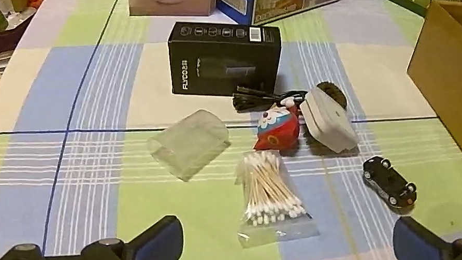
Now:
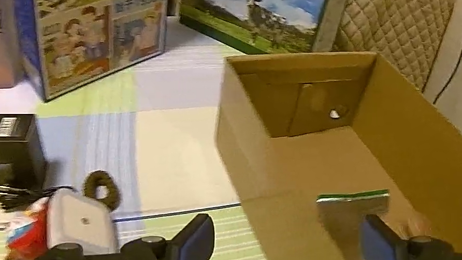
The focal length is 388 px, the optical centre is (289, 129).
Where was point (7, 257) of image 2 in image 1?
[256, 148]
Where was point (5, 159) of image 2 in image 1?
[251, 62]
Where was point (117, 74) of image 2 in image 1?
[307, 13]
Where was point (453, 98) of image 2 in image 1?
out of view
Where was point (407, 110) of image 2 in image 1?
out of view
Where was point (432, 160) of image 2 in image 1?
out of view
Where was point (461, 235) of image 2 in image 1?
out of view
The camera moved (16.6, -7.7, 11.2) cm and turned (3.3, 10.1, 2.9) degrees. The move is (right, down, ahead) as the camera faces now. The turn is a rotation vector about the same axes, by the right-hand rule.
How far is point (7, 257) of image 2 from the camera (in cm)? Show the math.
Same point in image 1: (256, 148)
Lens distortion: too large to triangulate
Estimated depth ≈ 28.0 cm
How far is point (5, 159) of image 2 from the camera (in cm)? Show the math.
Same point in image 1: (251, 62)
Lens distortion: too large to triangulate
Estimated depth ≈ 31.6 cm
